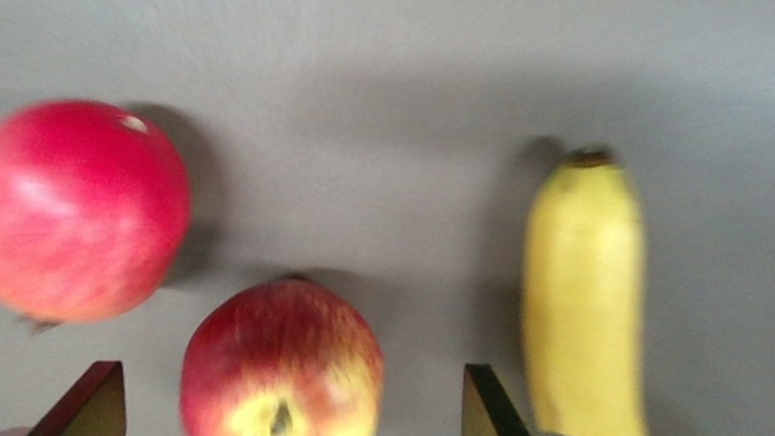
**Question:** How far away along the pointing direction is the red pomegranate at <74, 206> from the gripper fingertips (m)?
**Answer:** 0.015

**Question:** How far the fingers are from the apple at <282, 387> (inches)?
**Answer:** 0.7

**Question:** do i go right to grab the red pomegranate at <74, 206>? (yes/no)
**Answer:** no

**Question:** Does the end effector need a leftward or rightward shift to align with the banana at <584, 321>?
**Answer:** right

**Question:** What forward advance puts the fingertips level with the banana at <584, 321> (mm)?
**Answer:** 33

